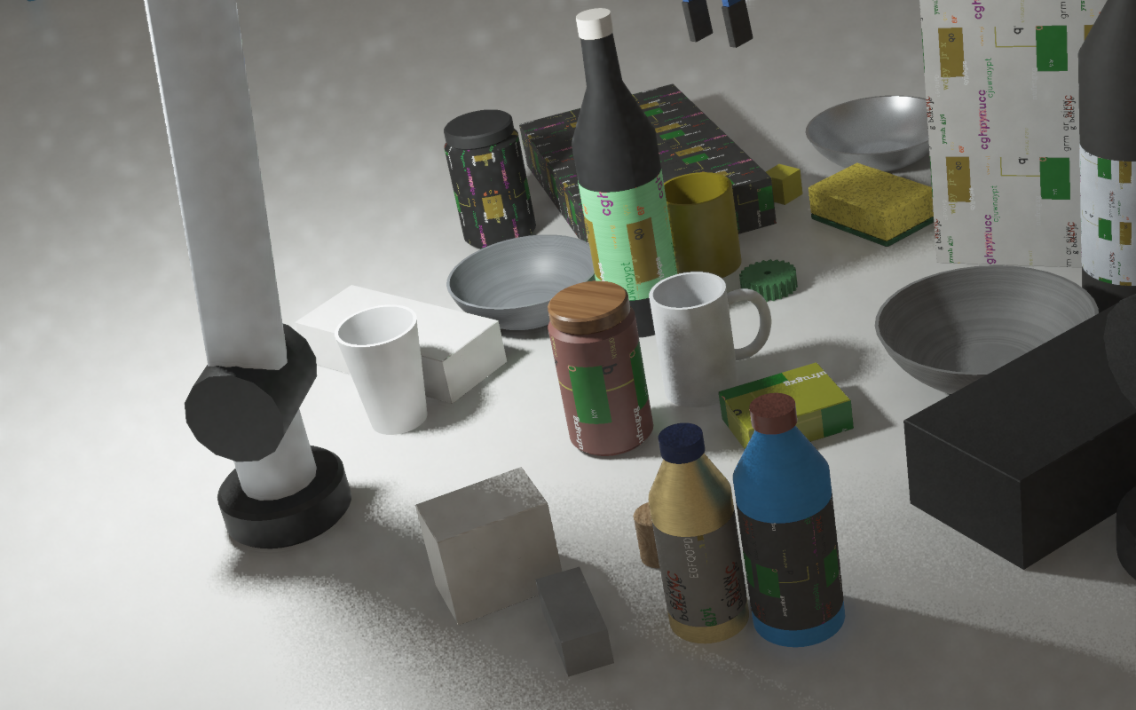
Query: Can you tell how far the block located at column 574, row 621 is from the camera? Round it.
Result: approximately 1.2 m
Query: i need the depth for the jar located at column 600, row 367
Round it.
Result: approximately 1.4 m
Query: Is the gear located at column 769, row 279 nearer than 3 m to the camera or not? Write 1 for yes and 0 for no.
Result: 1
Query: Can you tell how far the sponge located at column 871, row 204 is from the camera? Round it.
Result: approximately 1.6 m
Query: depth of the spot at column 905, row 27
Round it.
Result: approximately 2.1 m
